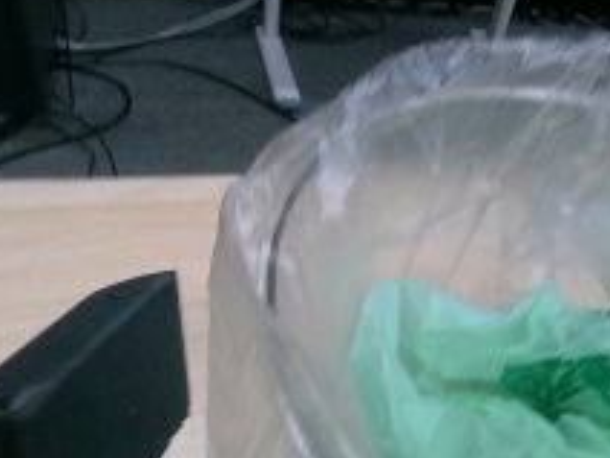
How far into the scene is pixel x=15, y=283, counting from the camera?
Depth: 12.6 in.
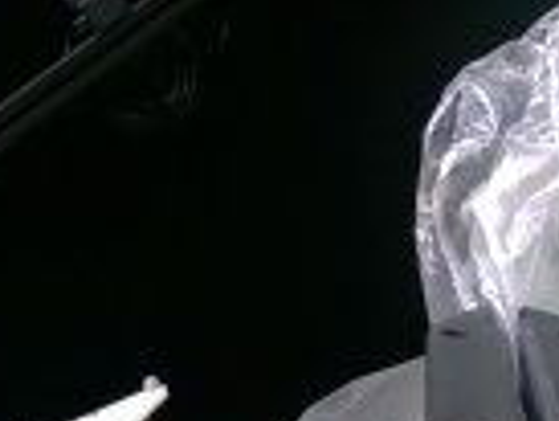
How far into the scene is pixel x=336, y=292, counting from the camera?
Depth: 46.2 in.
